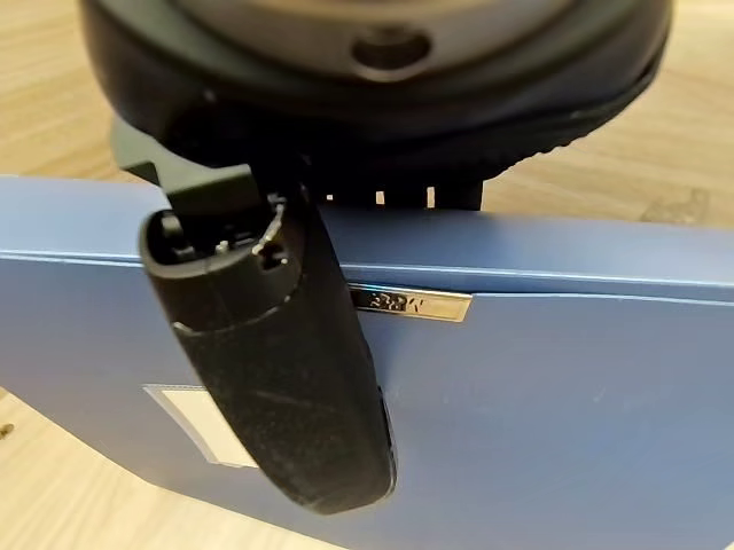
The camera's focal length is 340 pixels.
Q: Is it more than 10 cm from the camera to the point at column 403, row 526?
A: Yes.
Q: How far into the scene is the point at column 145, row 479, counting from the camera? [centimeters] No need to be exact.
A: 20 cm.
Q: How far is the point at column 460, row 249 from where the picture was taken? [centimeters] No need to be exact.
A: 7 cm.
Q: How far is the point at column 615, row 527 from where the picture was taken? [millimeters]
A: 146 mm.
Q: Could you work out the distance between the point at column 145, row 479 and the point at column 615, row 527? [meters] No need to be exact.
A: 0.24 m.
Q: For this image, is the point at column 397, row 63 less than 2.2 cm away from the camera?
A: No.
